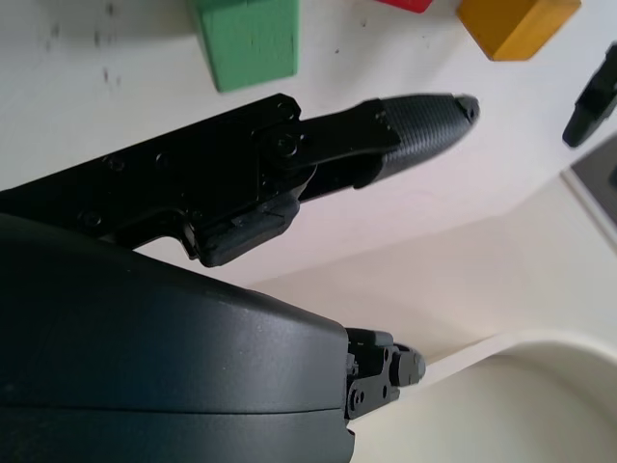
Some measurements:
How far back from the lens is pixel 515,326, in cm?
Pixel 515,326 sits about 75.4 centimetres away.
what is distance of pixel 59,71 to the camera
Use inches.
8.5 inches, roughly.
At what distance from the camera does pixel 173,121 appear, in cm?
I'd say 27.4 centimetres.
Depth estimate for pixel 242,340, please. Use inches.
Pixel 242,340 sits about 2.7 inches away.
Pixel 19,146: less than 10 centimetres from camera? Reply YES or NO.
NO
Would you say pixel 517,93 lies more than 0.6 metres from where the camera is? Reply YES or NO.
NO
